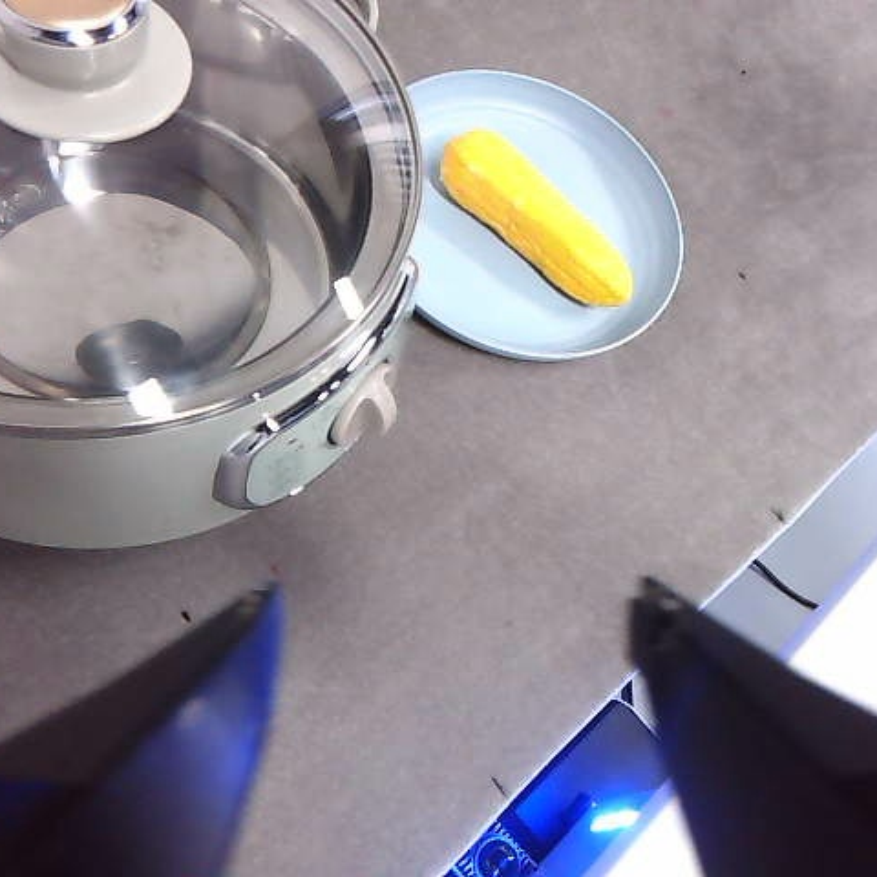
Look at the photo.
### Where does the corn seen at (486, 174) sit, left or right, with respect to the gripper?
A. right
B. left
A. right

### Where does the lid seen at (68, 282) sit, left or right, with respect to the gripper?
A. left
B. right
A. left

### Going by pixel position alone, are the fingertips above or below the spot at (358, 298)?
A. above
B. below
B. below

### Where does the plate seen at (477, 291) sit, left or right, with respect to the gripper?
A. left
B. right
B. right

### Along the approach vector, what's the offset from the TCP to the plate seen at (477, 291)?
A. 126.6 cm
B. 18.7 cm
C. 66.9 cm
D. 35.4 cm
D. 35.4 cm

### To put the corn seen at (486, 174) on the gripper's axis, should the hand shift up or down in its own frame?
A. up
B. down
A. up

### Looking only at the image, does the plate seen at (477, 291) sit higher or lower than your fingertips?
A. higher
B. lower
A. higher

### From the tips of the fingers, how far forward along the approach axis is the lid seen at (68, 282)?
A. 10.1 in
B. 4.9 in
A. 10.1 in

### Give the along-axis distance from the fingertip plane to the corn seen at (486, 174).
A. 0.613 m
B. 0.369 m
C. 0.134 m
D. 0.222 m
B. 0.369 m

